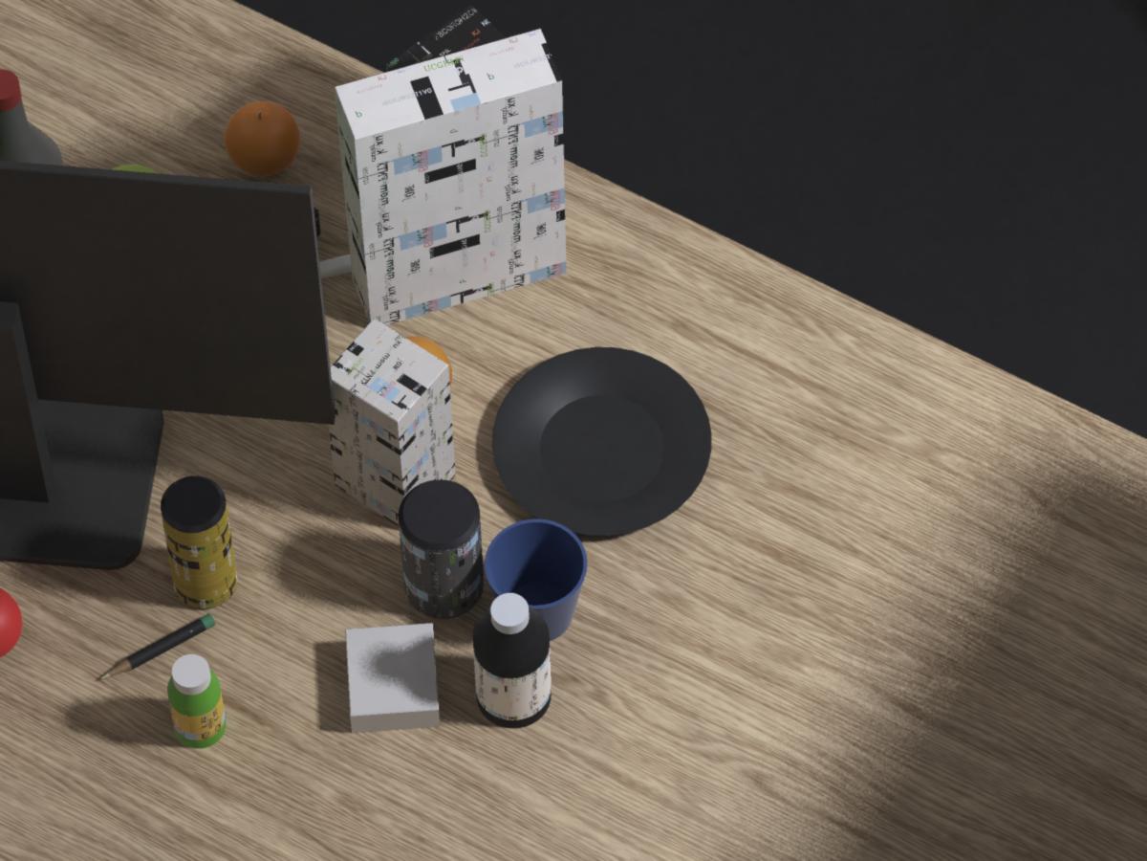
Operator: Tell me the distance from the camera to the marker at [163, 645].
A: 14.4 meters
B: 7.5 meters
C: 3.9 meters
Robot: C: 3.9 meters
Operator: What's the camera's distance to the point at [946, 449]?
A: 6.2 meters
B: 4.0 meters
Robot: B: 4.0 meters
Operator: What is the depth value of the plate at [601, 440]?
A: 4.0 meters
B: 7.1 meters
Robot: A: 4.0 meters
